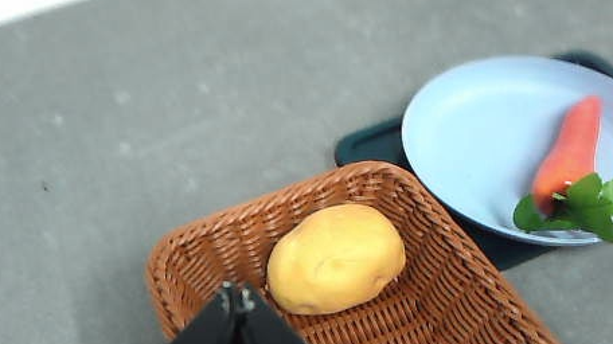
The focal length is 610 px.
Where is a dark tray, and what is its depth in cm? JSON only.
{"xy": [378, 141], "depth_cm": 53.3}
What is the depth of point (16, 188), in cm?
54.8
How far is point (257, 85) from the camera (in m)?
0.612
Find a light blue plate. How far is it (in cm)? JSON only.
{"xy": [483, 124], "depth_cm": 53.3}
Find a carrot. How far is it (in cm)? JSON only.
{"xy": [569, 161], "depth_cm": 44.2}
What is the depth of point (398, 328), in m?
0.406
